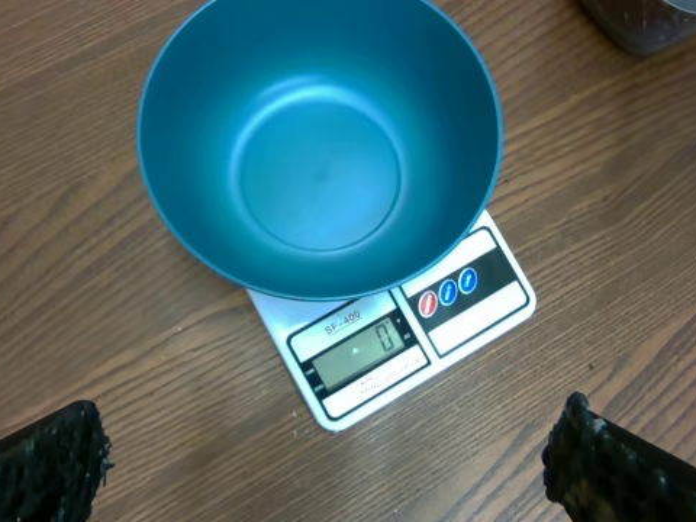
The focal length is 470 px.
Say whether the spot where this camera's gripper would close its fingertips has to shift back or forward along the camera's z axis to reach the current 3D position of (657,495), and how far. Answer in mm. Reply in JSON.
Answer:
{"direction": "back", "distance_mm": 27}

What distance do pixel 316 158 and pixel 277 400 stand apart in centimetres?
14.9

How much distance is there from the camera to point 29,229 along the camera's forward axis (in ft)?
0.980

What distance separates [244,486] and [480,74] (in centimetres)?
25.6

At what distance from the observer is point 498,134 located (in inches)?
8.64

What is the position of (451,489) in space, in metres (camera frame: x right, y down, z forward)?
(0.061, 0.134, 0.277)

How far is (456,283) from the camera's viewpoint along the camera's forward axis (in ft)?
0.943

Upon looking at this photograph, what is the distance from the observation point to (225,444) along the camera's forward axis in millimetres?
275

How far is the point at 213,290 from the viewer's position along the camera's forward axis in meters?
0.296

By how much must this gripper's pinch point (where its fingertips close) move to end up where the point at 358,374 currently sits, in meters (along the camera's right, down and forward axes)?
(0.010, 0.032, 0.178)

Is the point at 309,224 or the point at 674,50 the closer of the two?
the point at 309,224

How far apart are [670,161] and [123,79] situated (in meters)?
0.392

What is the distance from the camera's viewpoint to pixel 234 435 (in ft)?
0.907

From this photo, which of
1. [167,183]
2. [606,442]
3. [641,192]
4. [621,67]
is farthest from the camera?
[621,67]

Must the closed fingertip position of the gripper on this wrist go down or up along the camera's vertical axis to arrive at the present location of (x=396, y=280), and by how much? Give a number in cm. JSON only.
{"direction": "up", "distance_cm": 2.5}

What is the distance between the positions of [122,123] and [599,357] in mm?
352

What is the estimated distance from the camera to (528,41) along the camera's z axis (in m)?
0.354

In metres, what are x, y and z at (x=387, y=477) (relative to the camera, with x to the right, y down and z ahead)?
(0.023, 0.127, 0.276)

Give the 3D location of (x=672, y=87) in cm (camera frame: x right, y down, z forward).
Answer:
(23.9, -12.8, 35.1)

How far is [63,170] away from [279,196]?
0.155m

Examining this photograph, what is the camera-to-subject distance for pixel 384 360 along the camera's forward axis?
276 mm

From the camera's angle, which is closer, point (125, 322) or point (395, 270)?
point (395, 270)

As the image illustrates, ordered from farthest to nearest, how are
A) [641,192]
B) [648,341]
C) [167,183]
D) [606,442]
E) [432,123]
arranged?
[641,192] → [648,341] → [432,123] → [167,183] → [606,442]

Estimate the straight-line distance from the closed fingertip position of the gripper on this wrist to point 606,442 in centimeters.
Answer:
5.0

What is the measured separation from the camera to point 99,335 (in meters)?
0.285

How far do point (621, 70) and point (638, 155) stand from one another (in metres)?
0.069

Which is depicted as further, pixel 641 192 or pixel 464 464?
pixel 641 192
